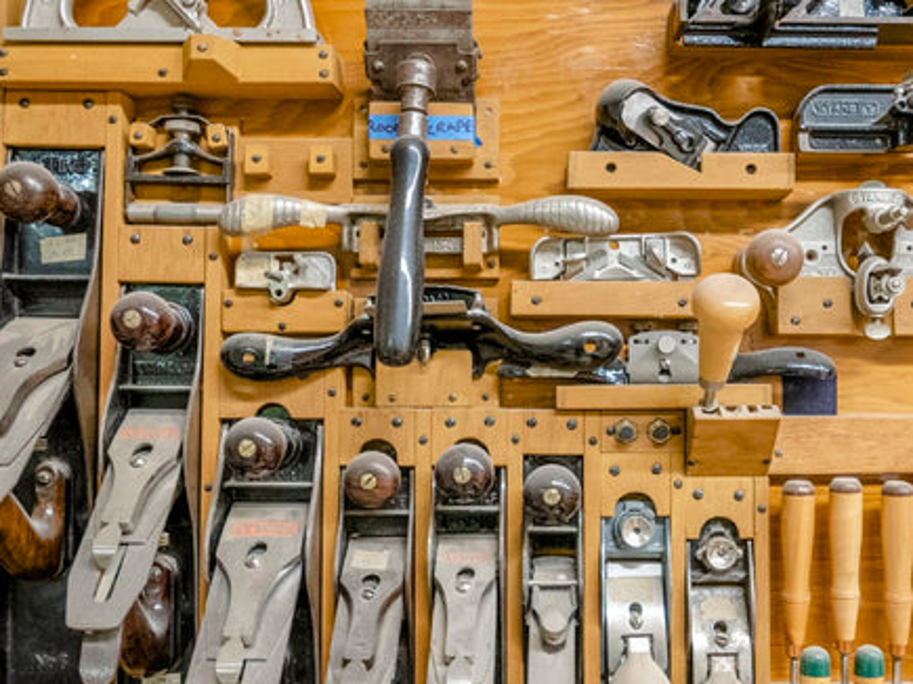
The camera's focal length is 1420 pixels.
I need the length of the blue label tape @ <435, 126>.
(a) 42 millimeters
(b) 74 millimeters
Answer:
b
Can you tell how far the blue label tape @ <435, 126> is from the camera?
(a) 125 millimeters
(b) 994 millimeters
(c) 498 millimeters
(d) 250 millimeters
Answer:
b
